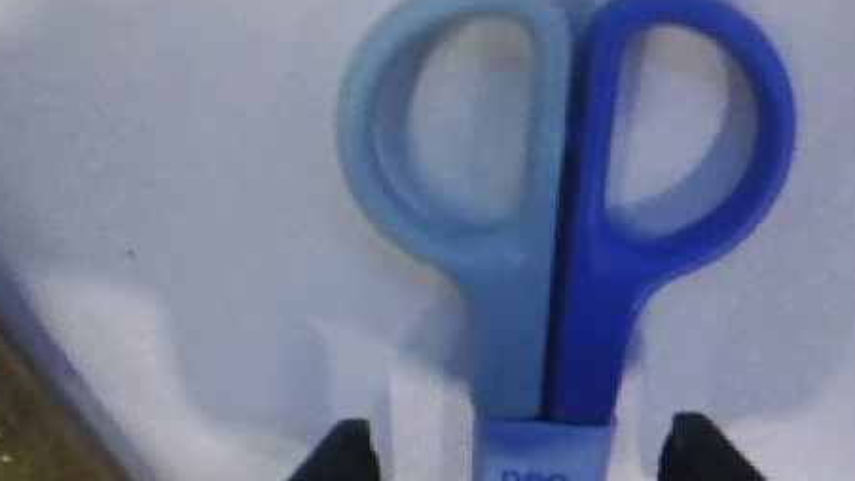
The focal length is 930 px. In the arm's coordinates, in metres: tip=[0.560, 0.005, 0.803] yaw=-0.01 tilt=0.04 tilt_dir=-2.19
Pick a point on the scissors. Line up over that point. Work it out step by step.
Scissors: at (546, 377)
Spot straight below the gripper: (514, 443)
Offset right in the image ~ 0.004 m
Offset up in the image ~ 0.010 m
Image right, in the arm's axes = (cos(yaw), sin(yaw)) = (cos(-0.01), sin(-0.01)) = (1.000, -0.010)
Image up, in the arm's axes = (-sin(yaw), cos(yaw)) = (0.010, 1.000)
Move = offset right * image right + offset up * image up = 0.004 * (1.000, -0.010) + 0.010 * (0.010, 1.000) = (0.004, 0.010) m
New position = tip + move = (0.560, 0.005) + (0.004, 0.010) = (0.564, 0.015) m
Length of the move = sqrt(0.004**2 + 0.010**2) = 0.011 m
Lined up to begin with (within 0.02 m)? 0.011 < 0.02, so yes
